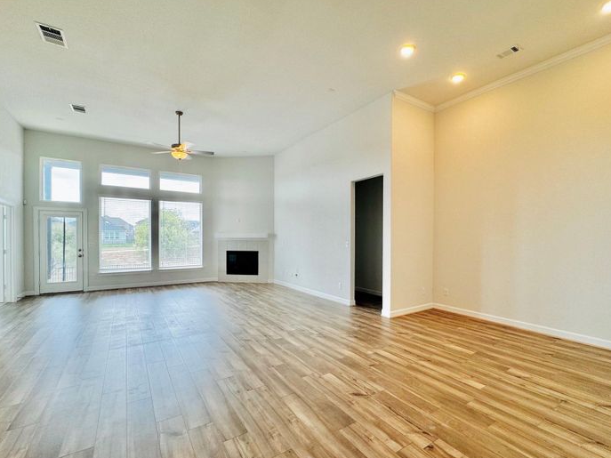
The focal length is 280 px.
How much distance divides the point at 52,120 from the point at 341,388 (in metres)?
7.83

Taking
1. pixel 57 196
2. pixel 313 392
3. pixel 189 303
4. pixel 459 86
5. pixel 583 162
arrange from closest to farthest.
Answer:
pixel 313 392 < pixel 583 162 < pixel 459 86 < pixel 189 303 < pixel 57 196

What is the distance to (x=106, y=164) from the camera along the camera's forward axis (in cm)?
765

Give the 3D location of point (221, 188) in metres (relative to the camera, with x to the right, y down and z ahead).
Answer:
(-2.54, -1.25, 8.87)

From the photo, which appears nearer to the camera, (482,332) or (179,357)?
(179,357)

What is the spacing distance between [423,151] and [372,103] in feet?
4.21

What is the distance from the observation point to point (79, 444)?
183 centimetres

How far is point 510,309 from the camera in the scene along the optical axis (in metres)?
3.96

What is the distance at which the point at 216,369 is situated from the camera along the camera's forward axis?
282 cm

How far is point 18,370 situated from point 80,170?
601 centimetres

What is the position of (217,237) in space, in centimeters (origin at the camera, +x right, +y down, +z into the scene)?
(-265, 30, 870)

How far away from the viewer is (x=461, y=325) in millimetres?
3994

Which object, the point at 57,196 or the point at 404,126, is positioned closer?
the point at 404,126

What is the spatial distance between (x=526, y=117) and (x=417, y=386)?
4.11 metres

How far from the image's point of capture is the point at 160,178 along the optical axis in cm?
824

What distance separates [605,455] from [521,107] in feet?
14.1

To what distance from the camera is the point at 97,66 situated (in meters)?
4.24

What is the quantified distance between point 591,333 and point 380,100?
4.53 meters

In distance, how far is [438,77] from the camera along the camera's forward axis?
417 centimetres

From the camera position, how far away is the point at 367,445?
1689 mm

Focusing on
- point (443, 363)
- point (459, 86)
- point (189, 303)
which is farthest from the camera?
point (189, 303)

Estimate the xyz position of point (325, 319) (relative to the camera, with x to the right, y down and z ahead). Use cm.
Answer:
(36, 150, 445)

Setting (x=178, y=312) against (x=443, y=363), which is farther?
(x=178, y=312)
